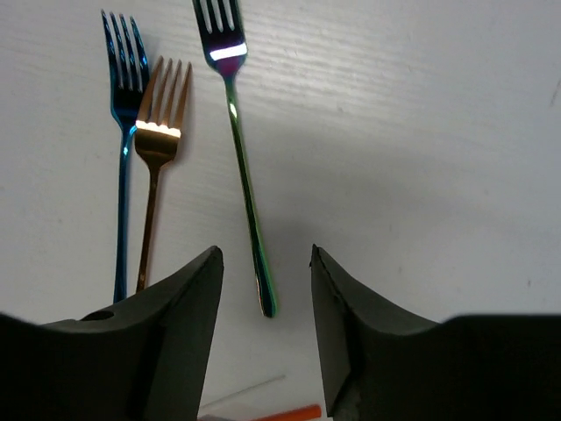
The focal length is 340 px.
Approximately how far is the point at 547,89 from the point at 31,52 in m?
0.29

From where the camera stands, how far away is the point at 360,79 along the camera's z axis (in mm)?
187

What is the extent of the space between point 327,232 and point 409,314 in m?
0.13

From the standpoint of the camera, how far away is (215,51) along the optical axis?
184mm

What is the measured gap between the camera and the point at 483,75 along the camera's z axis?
0.603ft

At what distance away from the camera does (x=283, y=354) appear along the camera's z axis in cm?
23.8

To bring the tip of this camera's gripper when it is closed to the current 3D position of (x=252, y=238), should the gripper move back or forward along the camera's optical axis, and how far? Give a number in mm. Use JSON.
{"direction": "forward", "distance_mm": 65}

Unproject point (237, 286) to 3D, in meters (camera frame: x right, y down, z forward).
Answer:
(-0.029, 0.046, 0.226)

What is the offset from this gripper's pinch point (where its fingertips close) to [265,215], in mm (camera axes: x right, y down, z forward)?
(-3, -17, 62)

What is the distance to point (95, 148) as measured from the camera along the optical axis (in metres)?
0.20

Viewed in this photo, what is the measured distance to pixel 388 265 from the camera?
216 millimetres

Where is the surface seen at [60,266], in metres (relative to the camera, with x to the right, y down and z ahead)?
(-0.148, 0.034, 0.228)

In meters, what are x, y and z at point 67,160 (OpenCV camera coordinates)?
(-0.131, -0.034, 0.208)

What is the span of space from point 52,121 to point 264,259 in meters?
0.15

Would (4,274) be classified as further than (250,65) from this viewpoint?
Yes

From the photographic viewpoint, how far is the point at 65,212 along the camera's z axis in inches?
8.56

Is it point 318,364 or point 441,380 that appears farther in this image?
point 318,364

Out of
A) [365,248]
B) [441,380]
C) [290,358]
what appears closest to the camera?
[441,380]

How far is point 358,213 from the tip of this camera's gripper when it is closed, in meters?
0.08

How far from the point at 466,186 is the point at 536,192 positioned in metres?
0.04

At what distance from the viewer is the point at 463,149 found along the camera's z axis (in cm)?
19.5

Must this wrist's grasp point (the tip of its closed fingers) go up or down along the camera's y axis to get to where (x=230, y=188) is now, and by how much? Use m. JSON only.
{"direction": "up", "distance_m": 0.033}

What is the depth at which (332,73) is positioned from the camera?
187 mm

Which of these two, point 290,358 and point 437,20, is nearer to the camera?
point 437,20

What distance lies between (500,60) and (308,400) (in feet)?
0.81

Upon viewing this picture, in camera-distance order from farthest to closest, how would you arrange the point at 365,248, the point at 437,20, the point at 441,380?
the point at 365,248 > the point at 437,20 > the point at 441,380

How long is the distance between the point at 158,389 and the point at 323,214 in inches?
5.96
